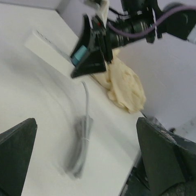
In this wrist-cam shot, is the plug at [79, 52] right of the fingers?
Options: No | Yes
No
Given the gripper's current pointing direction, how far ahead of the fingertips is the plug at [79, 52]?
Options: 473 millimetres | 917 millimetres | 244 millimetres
244 millimetres
